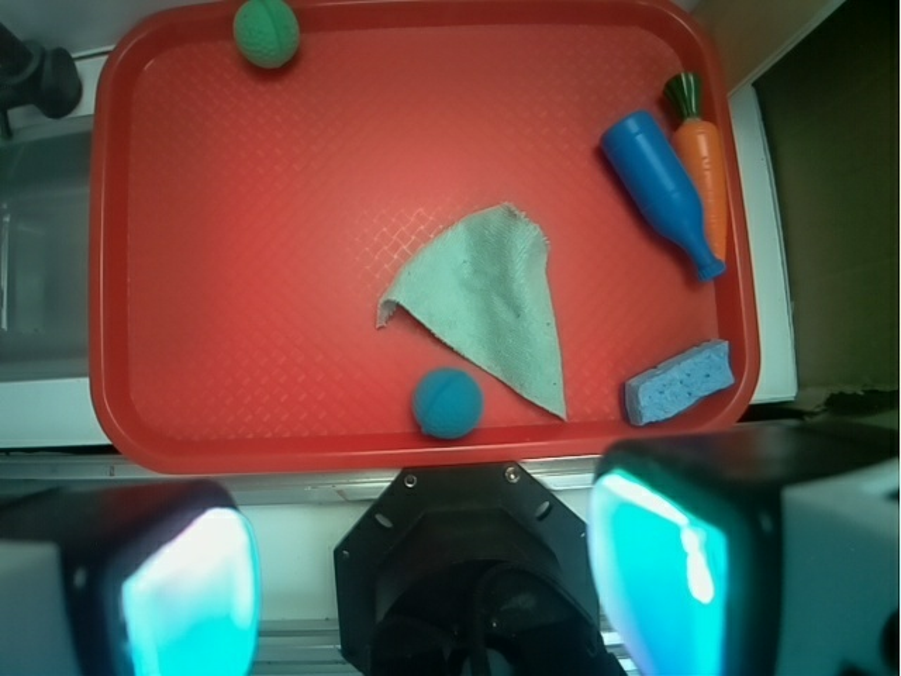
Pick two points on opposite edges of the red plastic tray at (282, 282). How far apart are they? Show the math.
Real span: about 40.0 cm
Edges: (90, 237), (746, 237)
Apparent span = 746 - 90 = 656 px
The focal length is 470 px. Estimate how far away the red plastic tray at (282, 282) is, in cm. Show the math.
Distance from the camera = focal length * real span / apparent span = 470 * 40.0 / 656 = 28.7 cm
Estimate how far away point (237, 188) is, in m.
0.29
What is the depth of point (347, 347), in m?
0.28
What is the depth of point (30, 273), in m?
0.29
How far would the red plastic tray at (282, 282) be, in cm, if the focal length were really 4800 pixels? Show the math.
Distance from the camera = focal length * real span / apparent span = 4800 * 40.0 / 656 = 292.7 cm
